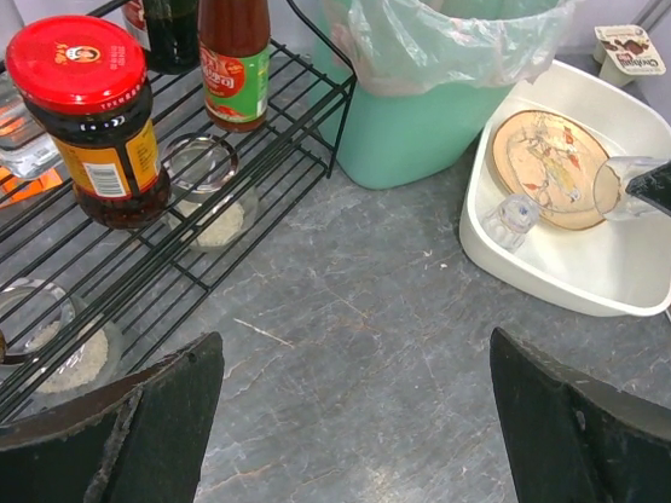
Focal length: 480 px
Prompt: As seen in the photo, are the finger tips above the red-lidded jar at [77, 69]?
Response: No.

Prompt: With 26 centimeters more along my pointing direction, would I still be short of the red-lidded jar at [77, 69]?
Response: no

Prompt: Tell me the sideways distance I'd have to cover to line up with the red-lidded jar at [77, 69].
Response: Close to 14.6 centimeters to the left.

